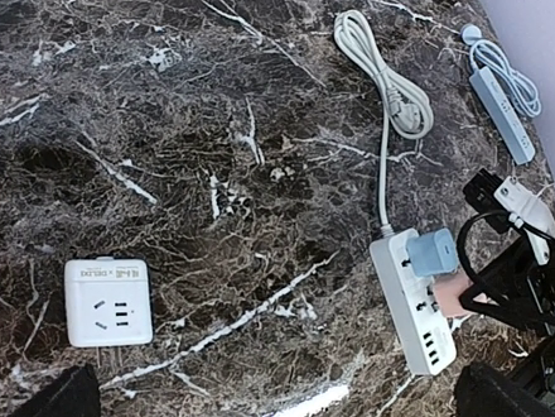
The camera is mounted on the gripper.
> Under the convention that brightness falls off with distance from the lens in a depth image, which object shows up more dimly, the pale blue adapter or the plug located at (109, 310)?
the pale blue adapter
> Would sliding the plug a little rightward in the image bring it nearer to the pale blue adapter?
yes
> If I push the plug from its right side, will it move away from the centre or toward the centre of the photo?
away from the centre
> Compared with the spot now at the image centre, does the pale blue adapter slip out of the picture later or earlier when the camera turns left?
earlier
